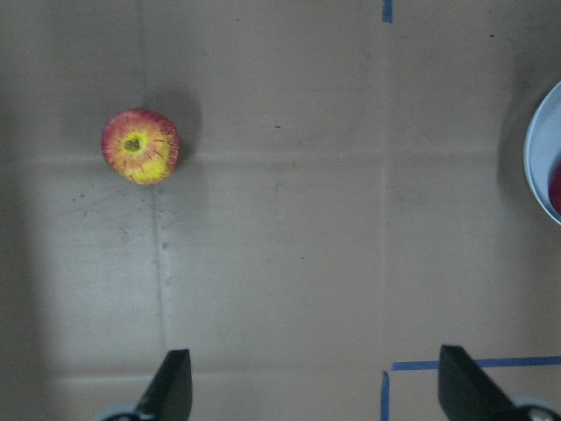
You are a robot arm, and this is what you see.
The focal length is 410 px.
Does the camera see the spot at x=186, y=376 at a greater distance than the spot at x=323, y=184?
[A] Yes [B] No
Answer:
B
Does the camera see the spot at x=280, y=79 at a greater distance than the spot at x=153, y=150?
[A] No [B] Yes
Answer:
B
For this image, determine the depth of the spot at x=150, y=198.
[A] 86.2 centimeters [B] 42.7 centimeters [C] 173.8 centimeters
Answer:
B
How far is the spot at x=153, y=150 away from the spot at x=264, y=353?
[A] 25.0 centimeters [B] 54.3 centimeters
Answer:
A
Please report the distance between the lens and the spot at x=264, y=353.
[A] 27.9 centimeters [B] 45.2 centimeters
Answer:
B
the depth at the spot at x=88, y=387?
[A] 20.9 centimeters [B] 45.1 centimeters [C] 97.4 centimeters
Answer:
B
